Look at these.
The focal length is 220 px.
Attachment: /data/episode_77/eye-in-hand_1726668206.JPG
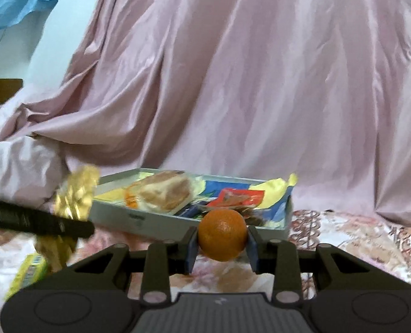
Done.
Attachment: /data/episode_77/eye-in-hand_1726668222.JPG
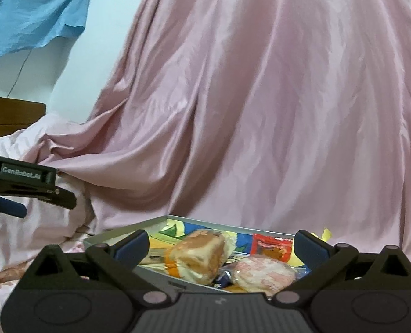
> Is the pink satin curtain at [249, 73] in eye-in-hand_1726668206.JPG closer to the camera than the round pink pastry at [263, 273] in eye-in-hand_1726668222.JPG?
No.
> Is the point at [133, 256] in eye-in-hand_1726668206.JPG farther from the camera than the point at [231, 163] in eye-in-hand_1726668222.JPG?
No.
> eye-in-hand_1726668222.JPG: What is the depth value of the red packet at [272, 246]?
37.9 centimetres.
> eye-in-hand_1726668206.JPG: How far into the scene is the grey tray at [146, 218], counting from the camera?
24.1 centimetres.
